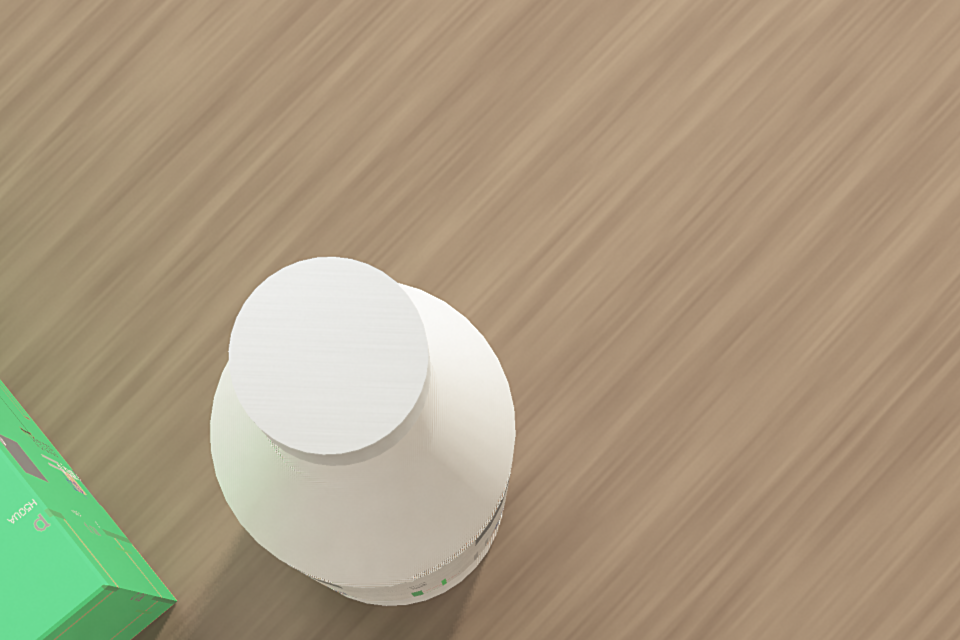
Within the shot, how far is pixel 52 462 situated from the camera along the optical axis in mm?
495

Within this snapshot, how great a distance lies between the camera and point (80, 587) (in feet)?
1.38

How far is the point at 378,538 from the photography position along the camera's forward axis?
0.36 meters

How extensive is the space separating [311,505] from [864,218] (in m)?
0.23

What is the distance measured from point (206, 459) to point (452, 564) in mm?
126

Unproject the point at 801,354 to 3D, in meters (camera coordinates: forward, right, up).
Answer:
(0.531, 0.086, -0.009)

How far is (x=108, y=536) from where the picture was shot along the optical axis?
48.5cm

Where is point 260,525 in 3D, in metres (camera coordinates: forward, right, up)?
(0.377, -0.042, -0.039)

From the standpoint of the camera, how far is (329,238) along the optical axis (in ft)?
1.76

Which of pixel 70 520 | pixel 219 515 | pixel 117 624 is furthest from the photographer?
pixel 219 515

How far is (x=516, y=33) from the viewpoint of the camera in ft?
1.79

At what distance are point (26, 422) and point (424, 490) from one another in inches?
7.31

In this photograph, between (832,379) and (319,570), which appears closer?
(319,570)

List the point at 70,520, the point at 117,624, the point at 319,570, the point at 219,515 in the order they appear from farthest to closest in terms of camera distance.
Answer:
the point at 219,515, the point at 117,624, the point at 70,520, the point at 319,570

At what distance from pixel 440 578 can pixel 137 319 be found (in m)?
0.14

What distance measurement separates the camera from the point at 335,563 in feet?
1.23

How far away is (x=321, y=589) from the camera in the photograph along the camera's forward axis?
1.704 feet

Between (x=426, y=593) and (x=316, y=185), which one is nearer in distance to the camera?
(x=426, y=593)

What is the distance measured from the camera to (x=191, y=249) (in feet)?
1.76

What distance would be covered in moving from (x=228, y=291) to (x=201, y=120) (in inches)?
1.91

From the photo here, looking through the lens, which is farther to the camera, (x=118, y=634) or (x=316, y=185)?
(x=316, y=185)

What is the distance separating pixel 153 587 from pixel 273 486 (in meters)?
0.14

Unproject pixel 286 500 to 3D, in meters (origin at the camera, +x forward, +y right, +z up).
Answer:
(0.359, -0.035, -0.033)
